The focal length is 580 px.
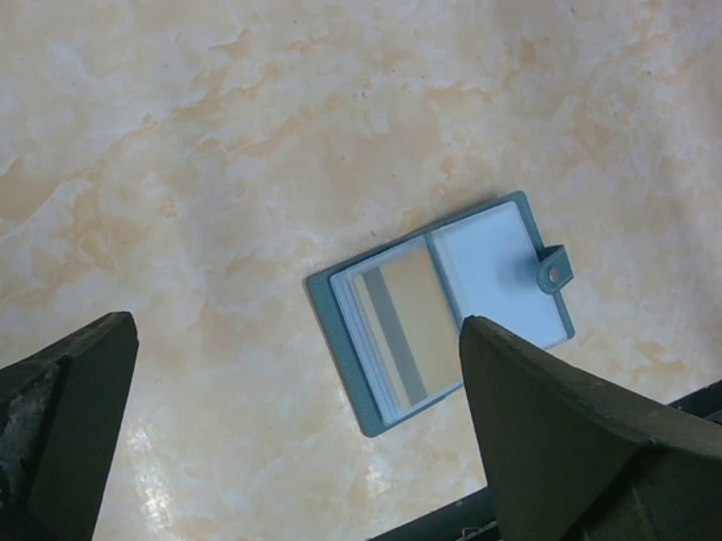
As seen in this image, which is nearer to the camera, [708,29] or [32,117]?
[32,117]

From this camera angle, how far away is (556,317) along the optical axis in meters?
0.382

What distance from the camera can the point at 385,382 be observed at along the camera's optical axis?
0.346 metres

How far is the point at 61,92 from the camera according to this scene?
285 millimetres

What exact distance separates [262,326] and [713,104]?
16.65 inches

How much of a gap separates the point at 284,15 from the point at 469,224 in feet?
0.566

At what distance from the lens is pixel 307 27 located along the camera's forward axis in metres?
0.349

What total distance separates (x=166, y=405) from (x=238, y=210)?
4.53 inches

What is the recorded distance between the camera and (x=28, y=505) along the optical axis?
0.286 ft

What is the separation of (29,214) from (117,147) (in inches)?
2.26

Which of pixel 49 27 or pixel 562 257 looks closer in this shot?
pixel 49 27

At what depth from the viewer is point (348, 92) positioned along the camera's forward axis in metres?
0.358

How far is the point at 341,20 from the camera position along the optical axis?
35.9cm

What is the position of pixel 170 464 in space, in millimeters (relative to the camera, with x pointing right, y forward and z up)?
(-103, 300, -105)

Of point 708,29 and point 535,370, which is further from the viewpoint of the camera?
point 708,29

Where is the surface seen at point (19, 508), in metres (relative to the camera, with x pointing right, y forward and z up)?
(-0.053, 0.084, -0.037)

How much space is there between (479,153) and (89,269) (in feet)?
0.856

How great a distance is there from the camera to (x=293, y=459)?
0.331 m

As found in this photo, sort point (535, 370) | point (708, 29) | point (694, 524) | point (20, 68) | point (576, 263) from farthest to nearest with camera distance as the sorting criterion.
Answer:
point (708, 29), point (576, 263), point (20, 68), point (535, 370), point (694, 524)

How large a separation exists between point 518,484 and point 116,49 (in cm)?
29.6

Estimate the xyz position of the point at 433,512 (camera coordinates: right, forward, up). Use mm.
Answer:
(44, 370, -152)

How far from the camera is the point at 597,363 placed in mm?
433

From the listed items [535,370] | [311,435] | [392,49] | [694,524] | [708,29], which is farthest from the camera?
[708,29]
